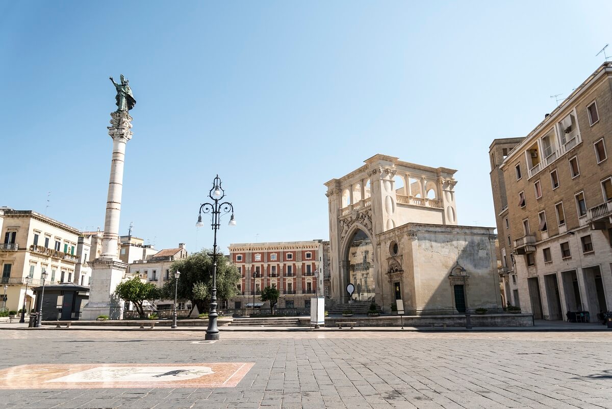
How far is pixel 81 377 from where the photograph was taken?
6844mm

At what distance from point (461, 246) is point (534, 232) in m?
5.61

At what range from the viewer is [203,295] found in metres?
32.8

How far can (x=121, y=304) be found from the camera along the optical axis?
30.2 m

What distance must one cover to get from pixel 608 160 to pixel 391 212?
16.5 m

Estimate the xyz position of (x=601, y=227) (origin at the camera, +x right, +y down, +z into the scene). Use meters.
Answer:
(17.08, 1.36, 22.28)

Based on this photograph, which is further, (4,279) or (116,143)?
(4,279)

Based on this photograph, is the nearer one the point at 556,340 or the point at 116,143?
the point at 556,340

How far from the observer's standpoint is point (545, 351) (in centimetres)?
1020

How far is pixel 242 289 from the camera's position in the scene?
64812mm

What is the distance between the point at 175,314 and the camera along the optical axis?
2292 centimetres

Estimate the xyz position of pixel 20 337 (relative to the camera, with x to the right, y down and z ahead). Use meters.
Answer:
(-13.24, 6.15, 17.86)

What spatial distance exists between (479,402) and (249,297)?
202 ft

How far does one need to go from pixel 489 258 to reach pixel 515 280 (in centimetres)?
1518

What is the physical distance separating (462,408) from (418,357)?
497cm

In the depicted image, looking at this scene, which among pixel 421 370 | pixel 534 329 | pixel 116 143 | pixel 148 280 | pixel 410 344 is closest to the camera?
pixel 421 370

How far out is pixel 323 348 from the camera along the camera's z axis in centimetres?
1188

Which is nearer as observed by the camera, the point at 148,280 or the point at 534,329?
the point at 534,329

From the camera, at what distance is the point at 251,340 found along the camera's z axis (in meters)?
15.0

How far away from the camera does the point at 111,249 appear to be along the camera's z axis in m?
29.7

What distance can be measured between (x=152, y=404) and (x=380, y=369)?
14.5ft

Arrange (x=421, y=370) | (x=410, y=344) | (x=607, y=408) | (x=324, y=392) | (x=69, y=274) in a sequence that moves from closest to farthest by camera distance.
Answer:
(x=607, y=408)
(x=324, y=392)
(x=421, y=370)
(x=410, y=344)
(x=69, y=274)

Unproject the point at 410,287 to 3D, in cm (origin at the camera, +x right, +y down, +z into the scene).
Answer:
(784, 618, 2880)
